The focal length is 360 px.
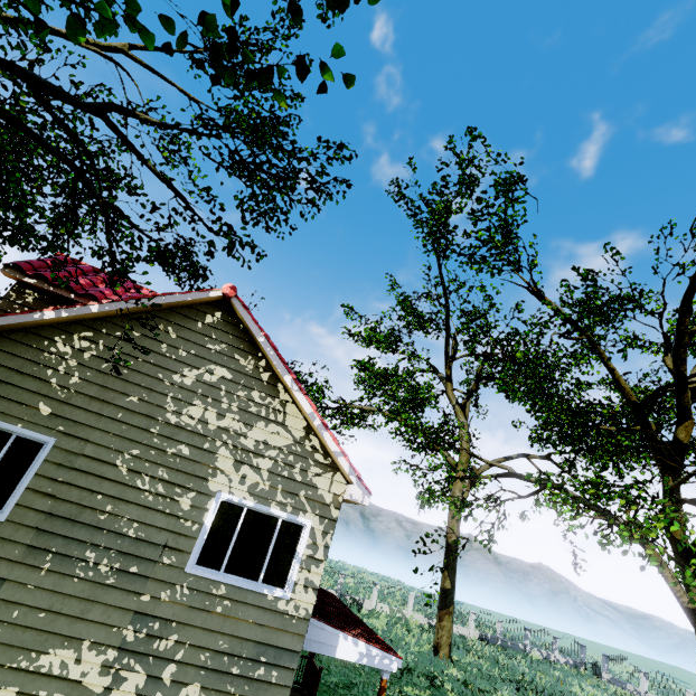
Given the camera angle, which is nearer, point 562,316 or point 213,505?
point 213,505

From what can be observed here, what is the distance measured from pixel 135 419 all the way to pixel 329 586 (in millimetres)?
31286

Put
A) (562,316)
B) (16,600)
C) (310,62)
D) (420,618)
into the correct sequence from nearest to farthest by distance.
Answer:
1. (16,600)
2. (562,316)
3. (310,62)
4. (420,618)

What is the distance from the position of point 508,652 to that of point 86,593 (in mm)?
36695

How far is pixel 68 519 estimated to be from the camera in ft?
20.1

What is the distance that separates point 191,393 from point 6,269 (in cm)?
462

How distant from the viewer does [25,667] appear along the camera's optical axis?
535cm

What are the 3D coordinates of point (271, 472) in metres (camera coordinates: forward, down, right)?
(7.42, 2.60, -1.59)

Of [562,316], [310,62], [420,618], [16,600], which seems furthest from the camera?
[420,618]

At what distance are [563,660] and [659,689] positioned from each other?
11.1 meters

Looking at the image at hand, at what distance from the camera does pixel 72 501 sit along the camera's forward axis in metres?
6.21

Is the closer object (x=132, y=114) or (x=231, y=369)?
(x=132, y=114)

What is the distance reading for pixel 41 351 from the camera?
22.4 ft

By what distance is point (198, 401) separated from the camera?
7.42m

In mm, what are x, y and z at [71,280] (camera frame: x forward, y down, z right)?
(7798, -1468, -6054)

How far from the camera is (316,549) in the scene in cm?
718

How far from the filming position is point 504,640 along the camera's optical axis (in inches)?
1254

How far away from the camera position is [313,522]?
7.35 meters

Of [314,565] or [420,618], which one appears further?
[420,618]

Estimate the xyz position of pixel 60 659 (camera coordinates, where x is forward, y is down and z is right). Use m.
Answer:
(5.50, 4.84, -4.45)

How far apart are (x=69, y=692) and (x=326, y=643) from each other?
16.7ft

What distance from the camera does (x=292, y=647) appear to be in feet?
21.3

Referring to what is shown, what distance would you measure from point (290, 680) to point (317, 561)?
1.88m
